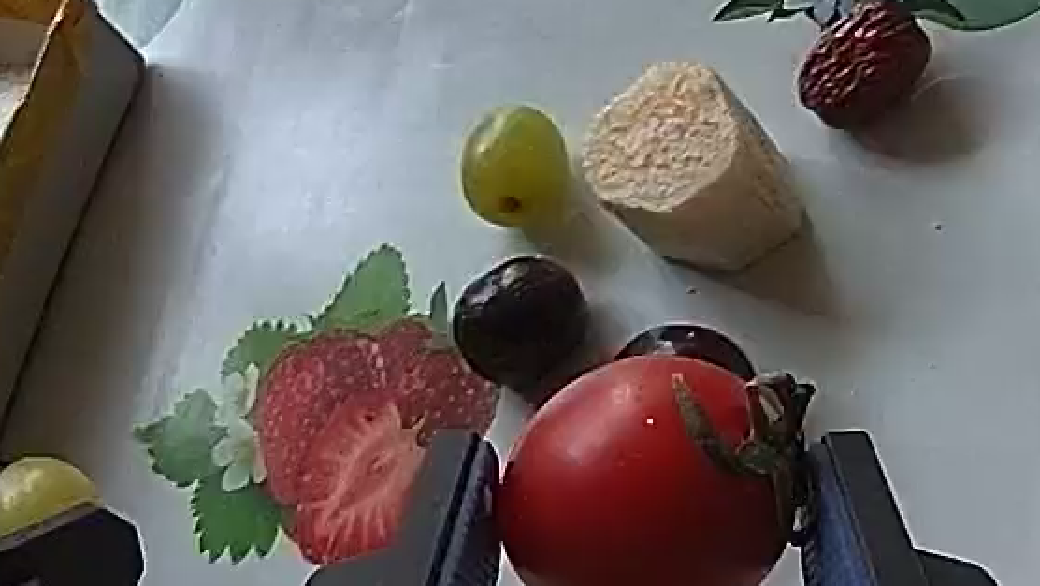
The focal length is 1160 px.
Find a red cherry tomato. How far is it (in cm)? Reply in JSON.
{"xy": [648, 519], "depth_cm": 11.0}
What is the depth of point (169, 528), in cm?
24.4
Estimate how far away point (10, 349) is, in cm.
27.3
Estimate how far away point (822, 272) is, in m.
0.229
